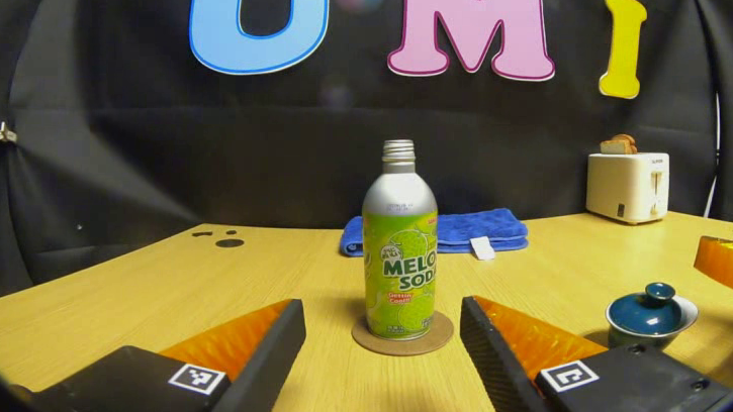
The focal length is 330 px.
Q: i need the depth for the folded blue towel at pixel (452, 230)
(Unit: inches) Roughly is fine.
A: I'd say 22 inches.
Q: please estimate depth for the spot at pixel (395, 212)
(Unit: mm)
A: Roughly 240 millimeters.
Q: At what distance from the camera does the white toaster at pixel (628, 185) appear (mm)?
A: Approximately 499 millimeters.
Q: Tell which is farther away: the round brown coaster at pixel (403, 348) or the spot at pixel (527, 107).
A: It would be the spot at pixel (527, 107).
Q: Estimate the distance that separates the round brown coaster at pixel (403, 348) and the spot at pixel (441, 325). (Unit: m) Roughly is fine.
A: Straight line: 0.05 meters.
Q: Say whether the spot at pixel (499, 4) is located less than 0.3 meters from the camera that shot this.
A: no
